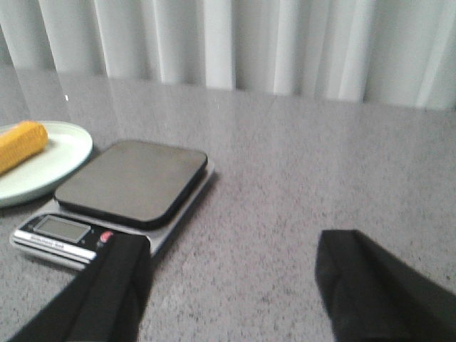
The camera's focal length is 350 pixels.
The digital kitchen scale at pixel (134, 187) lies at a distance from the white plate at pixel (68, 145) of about 19.9 centimetres.
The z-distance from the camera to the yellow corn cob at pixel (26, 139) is 49.4 centimetres.
